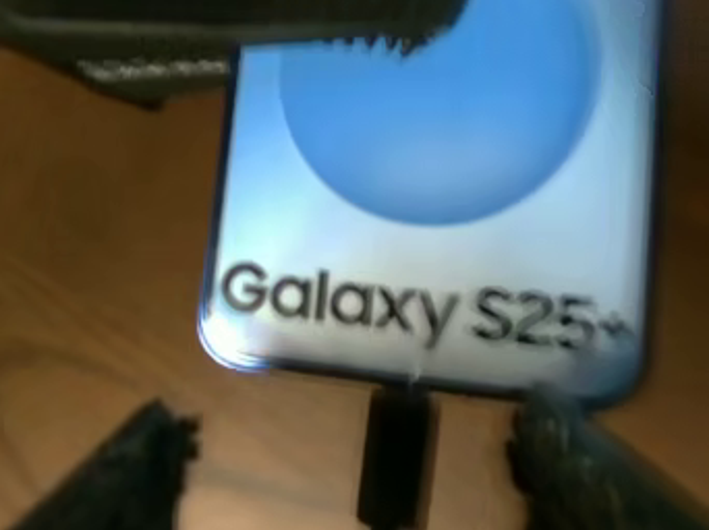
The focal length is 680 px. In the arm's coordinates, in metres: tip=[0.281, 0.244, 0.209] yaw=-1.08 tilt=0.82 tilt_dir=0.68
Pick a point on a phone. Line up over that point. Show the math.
Phone: pixel (430, 259)
Where the gripper would land: (427, 466)
Offset right in the picture ≈ 0.015 m
Offset up in the picture ≈ 0.030 m
Picture right, in the arm's axes = (cos(yaw), sin(yaw)) = (cos(-1.08), sin(-1.08)) = (0.471, -0.882)
Picture up, in the arm's axes = (-sin(yaw), cos(yaw)) = (0.882, 0.471)
Move = offset right × picture right + offset up × picture up = 0.015 × (0.471, -0.882) + 0.030 × (0.882, 0.471) = (0.034, 0.001) m
Goal = tip + move = (0.281, 0.244) + (0.034, 0.001) = (0.315, 0.245) m
Distance to move = √(0.034² + 0.001²) = 0.034 m
Lined up before the move (within 0.02 m)? 0.034 ≥ 0.02, so no
